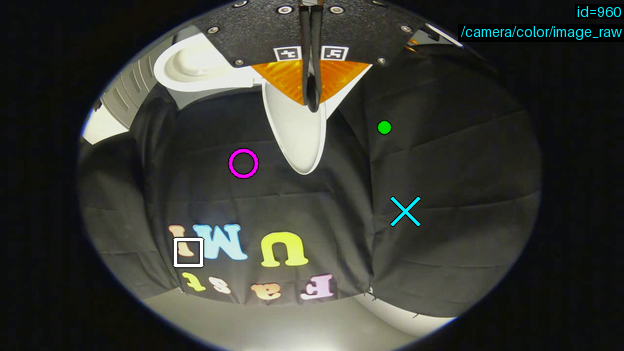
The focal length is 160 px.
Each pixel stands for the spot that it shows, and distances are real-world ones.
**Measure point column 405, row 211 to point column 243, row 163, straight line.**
Straight line: 104.0 cm.

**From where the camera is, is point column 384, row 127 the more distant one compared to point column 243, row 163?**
no

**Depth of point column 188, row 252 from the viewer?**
Looks like 81.4 cm.

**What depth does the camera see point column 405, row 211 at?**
The camera is 73.4 cm from point column 405, row 211.

